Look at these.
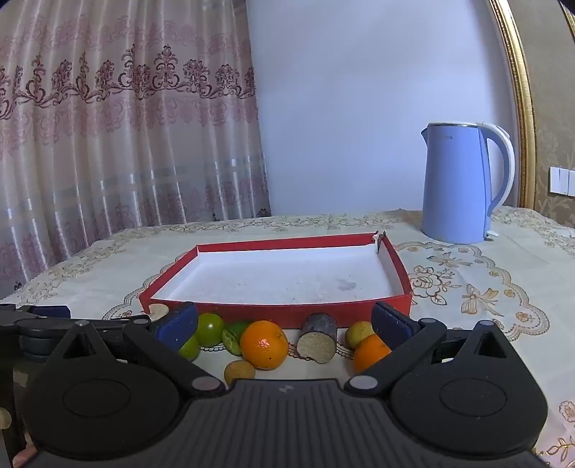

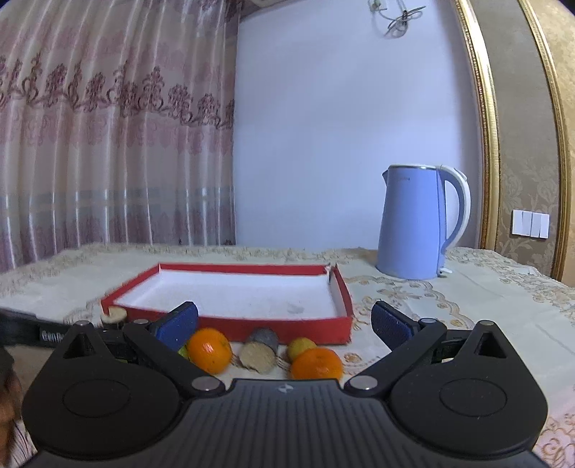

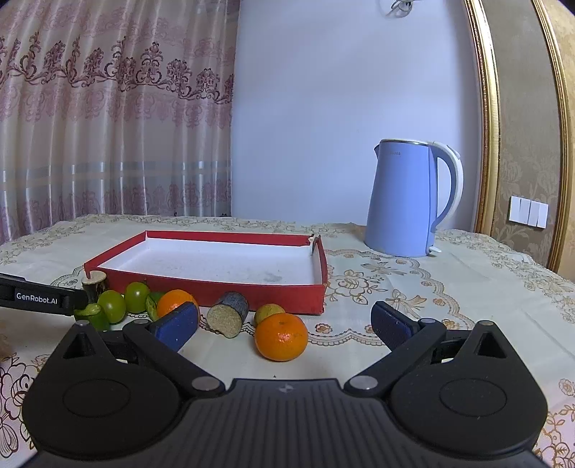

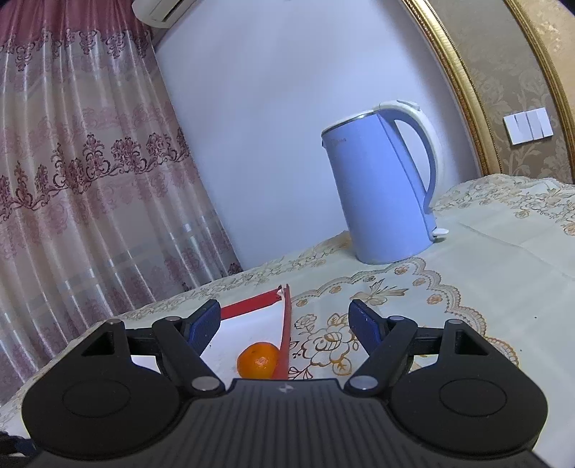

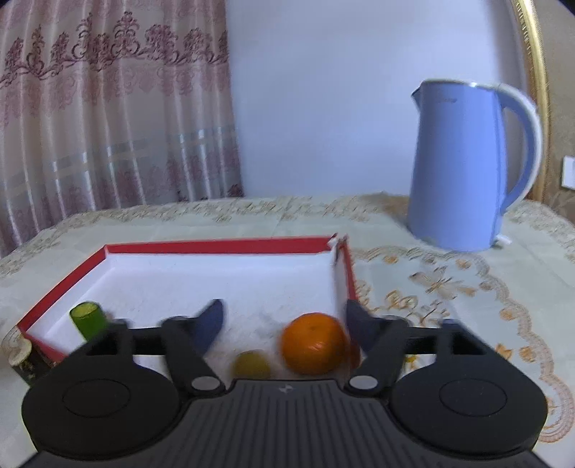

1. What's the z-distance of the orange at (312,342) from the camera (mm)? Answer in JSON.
{"estimate_mm": 163}
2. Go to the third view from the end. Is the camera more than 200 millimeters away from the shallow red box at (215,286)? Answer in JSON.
{"estimate": true}
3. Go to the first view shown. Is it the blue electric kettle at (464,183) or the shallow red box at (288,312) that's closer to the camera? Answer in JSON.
{"estimate": "shallow red box"}
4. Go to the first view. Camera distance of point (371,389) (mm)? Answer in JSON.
{"estimate_mm": 54}
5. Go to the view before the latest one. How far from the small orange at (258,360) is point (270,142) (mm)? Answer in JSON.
{"estimate_mm": 1020}
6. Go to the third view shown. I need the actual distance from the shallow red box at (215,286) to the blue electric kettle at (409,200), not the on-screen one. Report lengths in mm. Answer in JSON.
{"estimate_mm": 390}
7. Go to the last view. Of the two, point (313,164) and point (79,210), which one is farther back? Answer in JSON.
{"estimate": "point (313,164)"}
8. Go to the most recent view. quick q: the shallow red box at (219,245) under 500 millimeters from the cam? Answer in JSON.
{"estimate": true}
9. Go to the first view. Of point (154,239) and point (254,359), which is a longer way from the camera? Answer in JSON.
{"estimate": "point (154,239)"}
